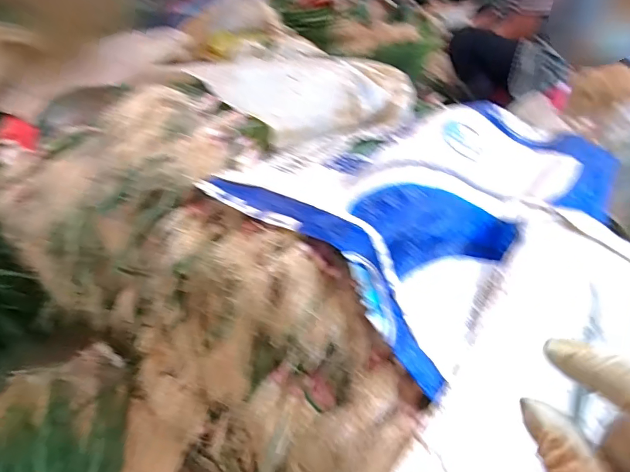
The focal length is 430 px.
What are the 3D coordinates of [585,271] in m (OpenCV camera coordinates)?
(0.389, 0.051, 0.611)

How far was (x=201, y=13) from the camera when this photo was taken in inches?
57.87

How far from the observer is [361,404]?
49.9 cm

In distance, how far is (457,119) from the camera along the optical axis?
76.0cm

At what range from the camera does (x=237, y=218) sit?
1.778ft

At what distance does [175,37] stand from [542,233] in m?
1.234

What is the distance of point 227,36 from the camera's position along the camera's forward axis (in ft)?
4.386

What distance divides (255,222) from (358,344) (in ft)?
0.643

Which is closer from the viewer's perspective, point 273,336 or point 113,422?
point 273,336

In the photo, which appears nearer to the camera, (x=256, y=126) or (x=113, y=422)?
(x=256, y=126)

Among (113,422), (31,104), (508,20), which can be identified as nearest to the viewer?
(113,422)

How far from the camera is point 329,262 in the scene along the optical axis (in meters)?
0.485

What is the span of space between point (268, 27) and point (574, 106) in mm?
1254

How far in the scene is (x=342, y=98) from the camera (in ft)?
2.637

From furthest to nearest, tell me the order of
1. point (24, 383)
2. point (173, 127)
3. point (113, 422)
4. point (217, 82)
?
point (24, 383) > point (113, 422) > point (217, 82) > point (173, 127)

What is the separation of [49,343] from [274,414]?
65.8 cm

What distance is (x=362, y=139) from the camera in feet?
2.263

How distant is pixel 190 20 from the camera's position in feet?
4.755

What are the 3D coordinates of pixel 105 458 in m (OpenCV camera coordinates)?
(-0.340, 0.362, 0.714)

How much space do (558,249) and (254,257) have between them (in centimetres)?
43.8

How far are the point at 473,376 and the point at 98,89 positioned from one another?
99.0 cm

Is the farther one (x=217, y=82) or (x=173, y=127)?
(x=217, y=82)

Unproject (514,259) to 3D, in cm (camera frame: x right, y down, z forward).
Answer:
(27.9, 3.2, 59.8)
